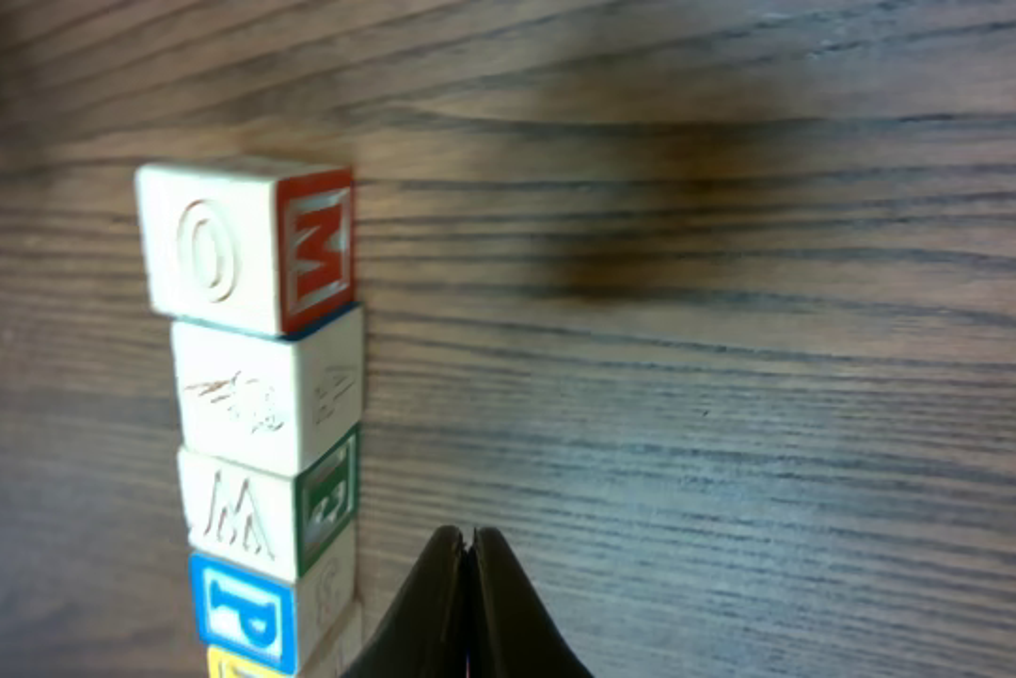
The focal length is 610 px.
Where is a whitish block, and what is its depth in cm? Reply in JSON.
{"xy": [247, 217], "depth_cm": 10.8}
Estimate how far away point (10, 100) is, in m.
0.16
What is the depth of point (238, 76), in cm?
13.4
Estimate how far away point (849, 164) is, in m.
0.10
